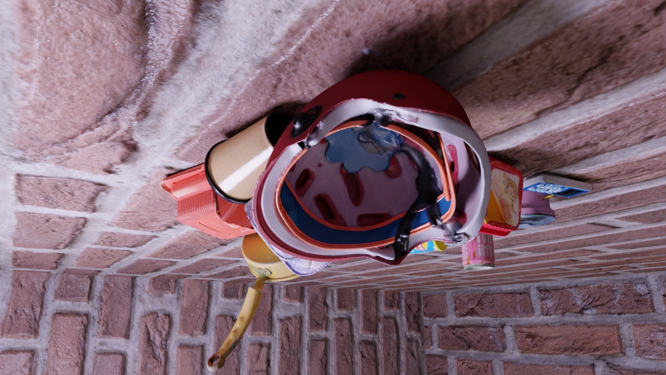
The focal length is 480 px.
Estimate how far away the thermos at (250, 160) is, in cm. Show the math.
Edge pixels: (275, 112), (229, 201)
Real span parallel to the image plane ≈ 13.0 cm
Span in the image = sqrt((275 - 229)^2 + (201 - 112)^2) = 100 px
Depth = focal length * real span / span in the image = 480 * 13.0 / 100 = 62.4 cm
